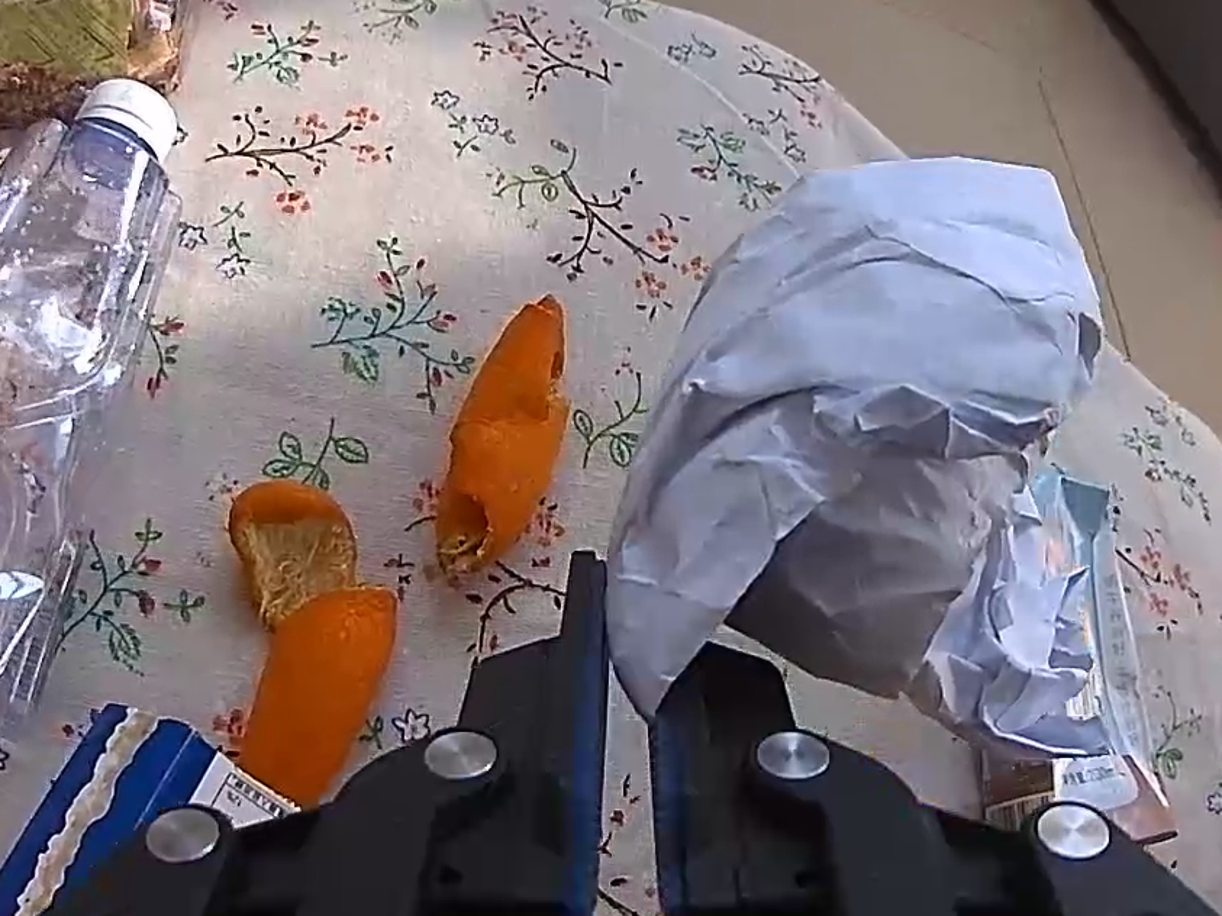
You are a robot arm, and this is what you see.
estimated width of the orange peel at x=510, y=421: 28 mm.
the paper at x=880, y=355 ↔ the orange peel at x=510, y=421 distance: 140 mm.
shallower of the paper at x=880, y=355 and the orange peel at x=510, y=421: The paper.
